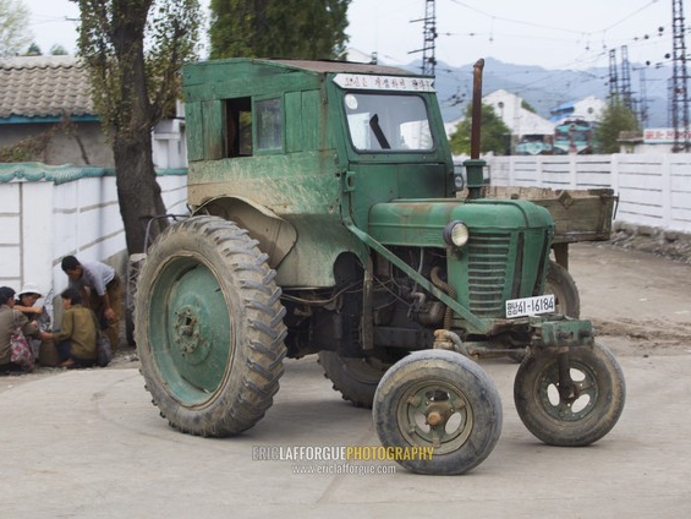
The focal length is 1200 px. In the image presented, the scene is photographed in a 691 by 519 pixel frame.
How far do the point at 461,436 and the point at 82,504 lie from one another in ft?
7.51

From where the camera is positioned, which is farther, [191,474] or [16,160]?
[16,160]

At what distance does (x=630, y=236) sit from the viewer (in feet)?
85.3

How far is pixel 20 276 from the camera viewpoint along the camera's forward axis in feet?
42.5

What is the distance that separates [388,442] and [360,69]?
2.97m

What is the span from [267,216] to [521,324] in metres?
2.17

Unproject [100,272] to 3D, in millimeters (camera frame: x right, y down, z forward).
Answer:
(-2788, 146, 13715)

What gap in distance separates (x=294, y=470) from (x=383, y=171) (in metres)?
2.34

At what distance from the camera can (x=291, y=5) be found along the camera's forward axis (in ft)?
57.2

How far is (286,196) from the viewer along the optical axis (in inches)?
344

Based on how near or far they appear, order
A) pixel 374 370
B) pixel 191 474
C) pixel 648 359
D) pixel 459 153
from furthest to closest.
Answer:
pixel 459 153 → pixel 648 359 → pixel 374 370 → pixel 191 474

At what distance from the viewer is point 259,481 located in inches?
287

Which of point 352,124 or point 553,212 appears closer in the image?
point 352,124

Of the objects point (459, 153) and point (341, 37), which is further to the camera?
point (459, 153)

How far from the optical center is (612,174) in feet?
93.3

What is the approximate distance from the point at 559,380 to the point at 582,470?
951mm

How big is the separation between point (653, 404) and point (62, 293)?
628 cm

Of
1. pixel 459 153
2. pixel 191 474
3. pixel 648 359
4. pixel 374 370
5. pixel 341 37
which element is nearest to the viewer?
pixel 191 474

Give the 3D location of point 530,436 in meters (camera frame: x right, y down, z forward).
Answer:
(1.32, 1.26, 8.61)

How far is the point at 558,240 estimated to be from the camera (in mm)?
12136

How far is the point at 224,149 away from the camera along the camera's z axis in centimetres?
932

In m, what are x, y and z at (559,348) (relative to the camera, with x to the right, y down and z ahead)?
(1.40, 0.58, 7.88)

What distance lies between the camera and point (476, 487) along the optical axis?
23.0 ft
